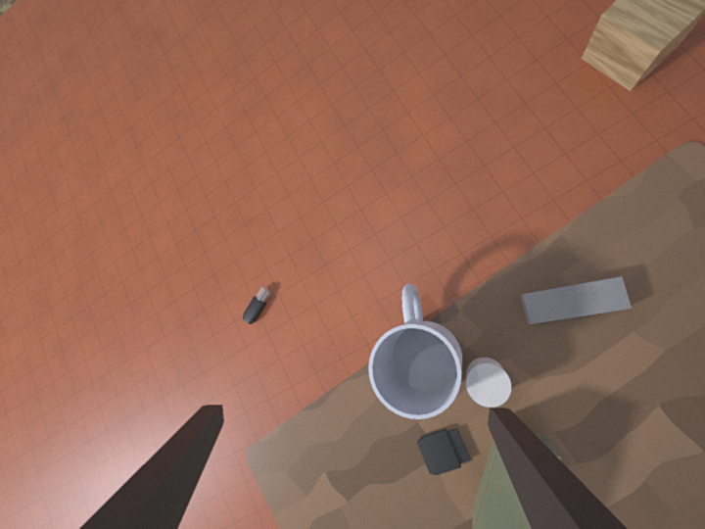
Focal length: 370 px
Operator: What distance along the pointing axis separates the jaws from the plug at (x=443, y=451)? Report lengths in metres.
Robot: 0.202 m
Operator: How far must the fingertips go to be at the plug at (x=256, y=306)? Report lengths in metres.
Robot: 0.340 m
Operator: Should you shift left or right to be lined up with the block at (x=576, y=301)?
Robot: right
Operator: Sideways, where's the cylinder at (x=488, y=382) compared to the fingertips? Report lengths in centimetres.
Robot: right by 11.6 cm
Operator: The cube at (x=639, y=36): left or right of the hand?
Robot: right
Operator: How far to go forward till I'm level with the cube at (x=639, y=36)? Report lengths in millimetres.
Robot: 247 mm
